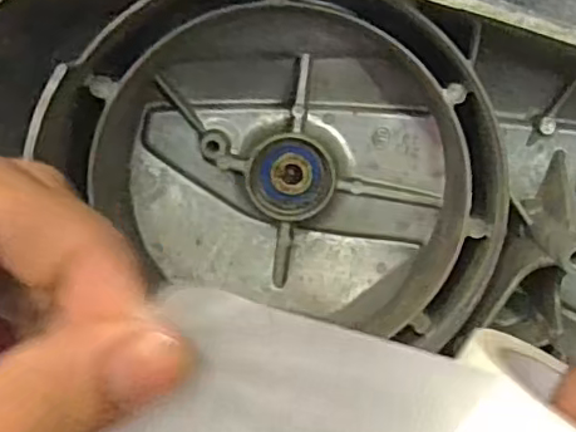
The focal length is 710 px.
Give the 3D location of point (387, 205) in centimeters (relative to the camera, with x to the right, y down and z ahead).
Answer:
(4.8, -0.5, 33.4)

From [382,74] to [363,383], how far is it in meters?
0.191

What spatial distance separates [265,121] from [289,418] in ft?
0.611

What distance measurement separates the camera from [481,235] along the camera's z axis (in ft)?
0.951

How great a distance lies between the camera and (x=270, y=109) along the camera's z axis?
333 mm

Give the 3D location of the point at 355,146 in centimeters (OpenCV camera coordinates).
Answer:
(3.3, -3.3, 33.2)

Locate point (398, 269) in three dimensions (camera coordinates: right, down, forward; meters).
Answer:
(0.054, 0.026, 0.341)

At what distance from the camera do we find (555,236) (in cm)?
28.1

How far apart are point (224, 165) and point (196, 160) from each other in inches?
0.65

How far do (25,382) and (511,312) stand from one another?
0.242 meters

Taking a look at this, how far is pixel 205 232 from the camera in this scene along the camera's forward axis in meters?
0.345

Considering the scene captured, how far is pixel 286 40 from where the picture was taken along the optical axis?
1.028 feet

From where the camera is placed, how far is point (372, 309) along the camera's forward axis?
0.337 m

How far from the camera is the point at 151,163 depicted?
1.128ft

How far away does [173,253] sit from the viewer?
339mm

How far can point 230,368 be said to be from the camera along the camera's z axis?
161 millimetres

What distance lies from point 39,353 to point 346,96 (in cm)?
22.8

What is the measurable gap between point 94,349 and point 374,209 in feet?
0.679
